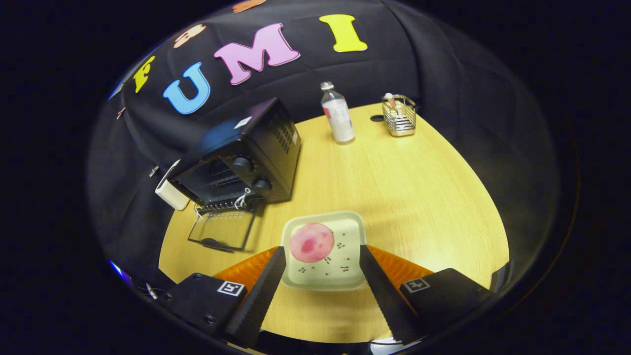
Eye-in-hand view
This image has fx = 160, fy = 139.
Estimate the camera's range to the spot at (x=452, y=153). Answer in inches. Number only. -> 10.8
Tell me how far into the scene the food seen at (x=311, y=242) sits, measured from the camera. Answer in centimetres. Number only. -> 26.0
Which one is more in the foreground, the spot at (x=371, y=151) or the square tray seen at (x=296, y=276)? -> square tray seen at (x=296, y=276)
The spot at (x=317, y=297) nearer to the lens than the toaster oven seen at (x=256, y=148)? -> Yes.
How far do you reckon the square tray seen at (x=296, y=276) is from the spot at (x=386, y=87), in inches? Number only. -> 35.0
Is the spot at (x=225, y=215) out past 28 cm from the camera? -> Yes.
